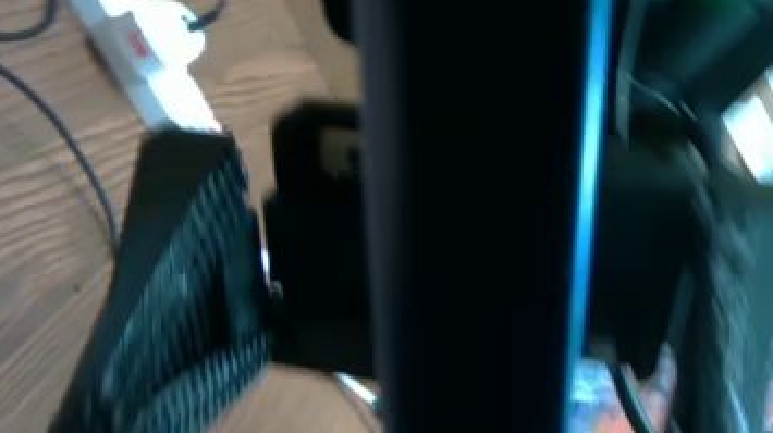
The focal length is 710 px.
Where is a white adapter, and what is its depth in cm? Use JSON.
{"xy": [151, 44], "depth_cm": 49.8}
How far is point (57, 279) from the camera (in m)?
0.418
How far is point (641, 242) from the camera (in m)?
0.153
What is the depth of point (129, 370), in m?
0.118
